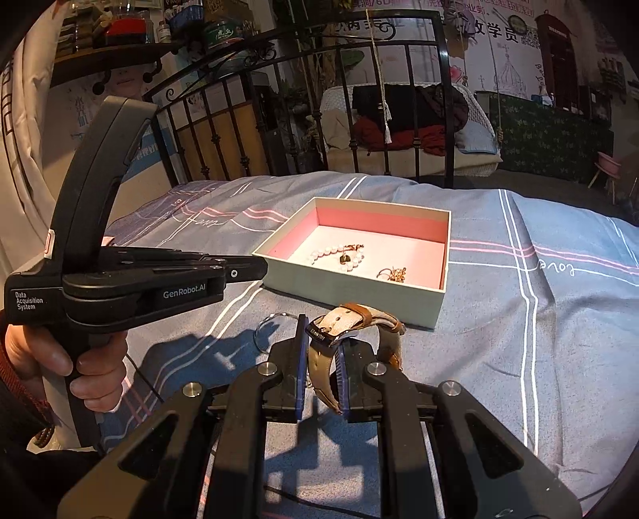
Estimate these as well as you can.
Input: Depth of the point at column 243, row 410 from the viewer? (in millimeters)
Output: 57
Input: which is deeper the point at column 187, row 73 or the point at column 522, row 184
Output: point at column 522, row 184
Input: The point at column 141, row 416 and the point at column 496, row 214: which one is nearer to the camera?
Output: point at column 141, row 416
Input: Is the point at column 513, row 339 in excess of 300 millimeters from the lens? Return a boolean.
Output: false
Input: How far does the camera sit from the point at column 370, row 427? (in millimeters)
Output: 139
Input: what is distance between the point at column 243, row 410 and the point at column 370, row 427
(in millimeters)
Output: 125
